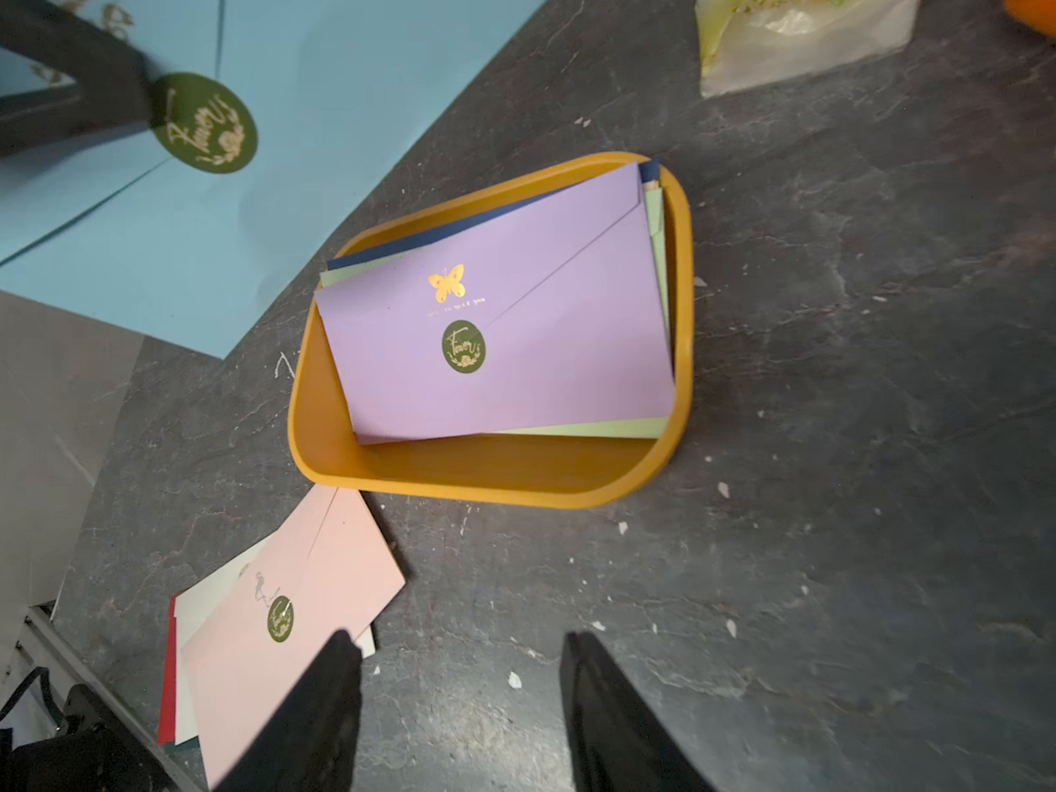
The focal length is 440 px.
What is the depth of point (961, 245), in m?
0.188
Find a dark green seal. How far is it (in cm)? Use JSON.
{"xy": [202, 119], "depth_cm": 13.1}
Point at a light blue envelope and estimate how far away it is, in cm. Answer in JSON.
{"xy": [144, 243], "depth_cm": 16.0}
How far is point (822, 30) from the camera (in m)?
0.210
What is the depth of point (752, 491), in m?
0.205
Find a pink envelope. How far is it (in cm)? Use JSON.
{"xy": [321, 581], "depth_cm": 32.8}
